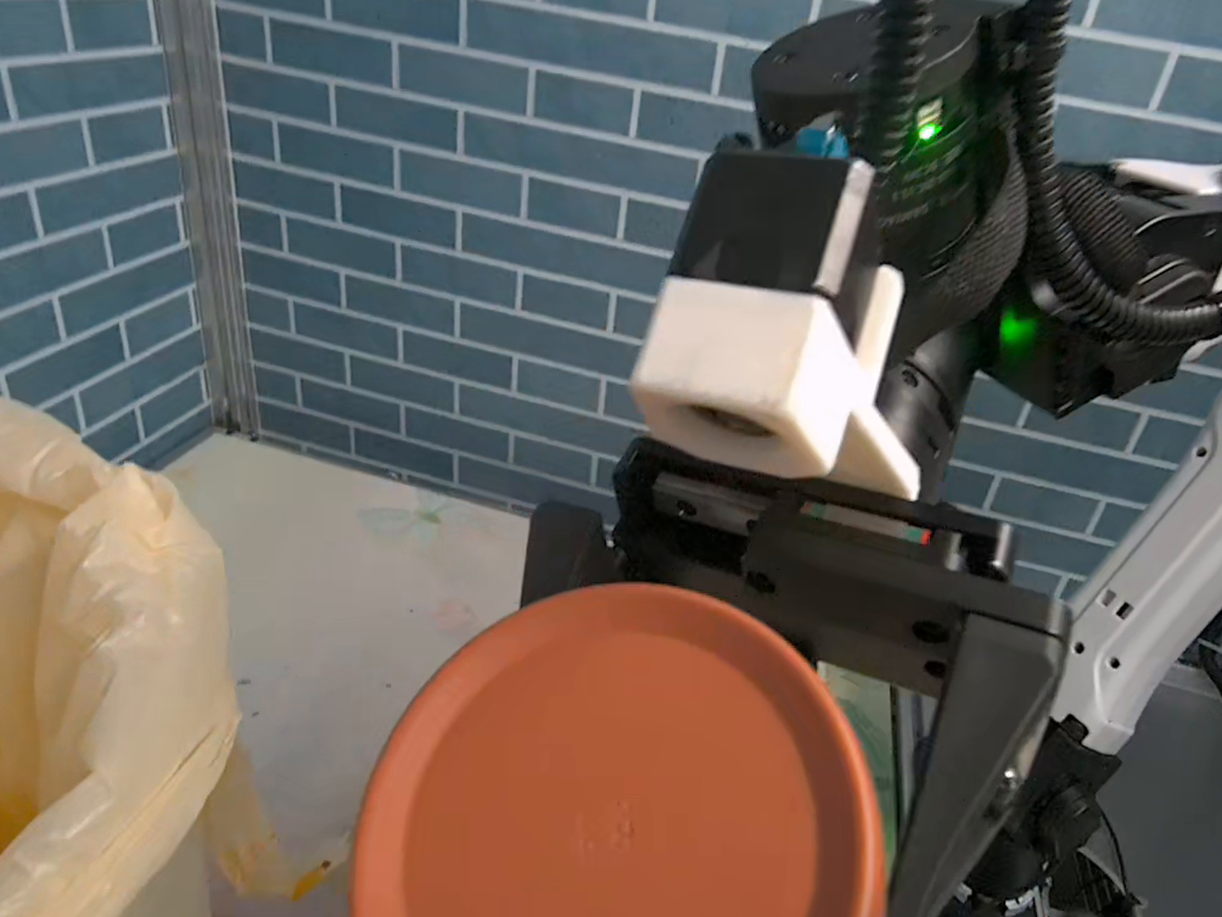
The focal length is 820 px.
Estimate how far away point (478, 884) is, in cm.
12.1
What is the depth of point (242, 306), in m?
0.870
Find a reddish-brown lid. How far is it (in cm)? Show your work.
Pixel: (620, 832)
Endpoints: (356, 869), (883, 857)
Apparent size = sqrt((883 - 356)**2 + (869 - 857)**2) = 527 px
Actual size ~ 7.7 cm
Depth = focal length * actual size / apparent size = 820 * 7.7 / 527 = 12.0 cm
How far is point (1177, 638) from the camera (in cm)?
45.6
